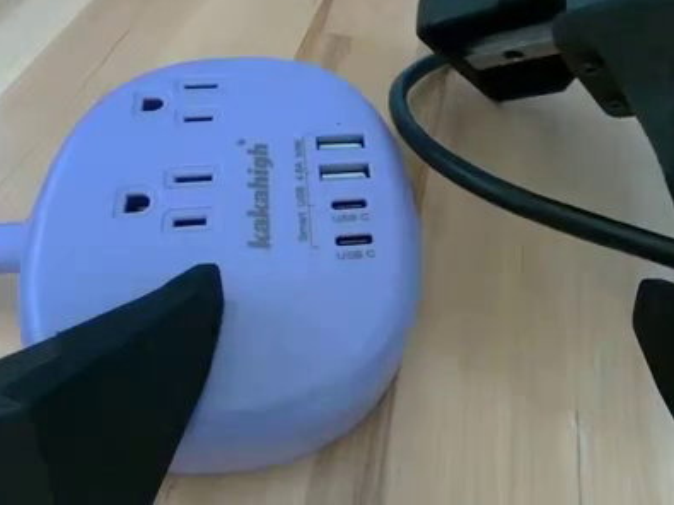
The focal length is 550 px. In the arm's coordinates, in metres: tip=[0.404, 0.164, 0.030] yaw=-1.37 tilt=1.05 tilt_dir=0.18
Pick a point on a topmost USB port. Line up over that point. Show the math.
Topmost USB port: at (350, 140)
Going straight down, the gripper lands at: (416, 372)
Gap right in the image ≈ -0.018 m
Gap up in the image ≈ 0.048 m
Image right, in the arm's axes = (cos(yaw), sin(yaw)) = (cos(-1.37), sin(-1.37)) = (0.199, -0.980)
Image up, in the arm's axes = (-sin(yaw), cos(yaw)) = (0.980, 0.199)
Move = gap right · image right + gap up · image up = -0.018 · (0.199, -0.980) + 0.048 · (0.980, 0.199) = (0.043, 0.027) m
Target = tip + move = (0.404, 0.164) + (0.043, 0.027) = (0.447, 0.191) m
Length of the move = √(0.043² + 0.027²) = 0.051 m
Lined up already (within 0.02 m)? 0.051 ≥ 0.02, so no
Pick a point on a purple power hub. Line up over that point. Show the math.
Purple power hub: at (229, 164)
Going straight down, the gripper lands at: (416, 372)
Gap right in the image ≈ -0.046 m
Gap up in the image ≈ 0.037 m
Image right, in the arm's axes = (cos(yaw), sin(yaw)) = (cos(-1.37), sin(-1.37)) = (0.199, -0.980)
Image up, in the arm's axes = (-sin(yaw), cos(yaw)) = (0.980, 0.199)
Move = gap right · image right + gap up · image up = -0.046 · (0.199, -0.980) + 0.037 · (0.980, 0.199) = (0.027, 0.052) m
Target = tip + move = (0.404, 0.164) + (0.027, 0.052) = (0.431, 0.216) m
Length of the move = √(0.027² + 0.052²) = 0.059 m
Lined up already (within 0.02 m)? 0.059 ≥ 0.02, so no
